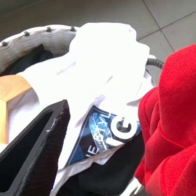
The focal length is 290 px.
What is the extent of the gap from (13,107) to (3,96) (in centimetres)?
2.4

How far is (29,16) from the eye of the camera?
864 millimetres

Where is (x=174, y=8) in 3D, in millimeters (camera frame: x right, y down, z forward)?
(270, -315, 1008)

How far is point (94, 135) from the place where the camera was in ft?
1.647

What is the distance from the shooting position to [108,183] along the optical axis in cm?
51.9

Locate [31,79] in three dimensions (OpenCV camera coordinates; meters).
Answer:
(-0.105, -0.029, 0.502)

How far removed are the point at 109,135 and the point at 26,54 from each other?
205 mm

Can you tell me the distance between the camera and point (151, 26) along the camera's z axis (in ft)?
3.174

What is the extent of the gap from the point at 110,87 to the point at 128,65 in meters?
0.052

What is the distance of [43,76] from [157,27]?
23.08 inches

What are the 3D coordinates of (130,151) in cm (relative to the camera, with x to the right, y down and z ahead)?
(6.1, 10.0, 53.3)

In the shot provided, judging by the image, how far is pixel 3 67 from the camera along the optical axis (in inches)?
21.18

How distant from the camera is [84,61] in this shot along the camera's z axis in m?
0.516

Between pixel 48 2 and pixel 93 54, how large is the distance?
437mm

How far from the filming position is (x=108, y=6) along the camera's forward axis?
3.060 feet

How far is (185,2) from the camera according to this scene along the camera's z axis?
3.356 ft

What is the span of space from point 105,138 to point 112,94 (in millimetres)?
79

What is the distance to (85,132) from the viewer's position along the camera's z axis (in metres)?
0.501
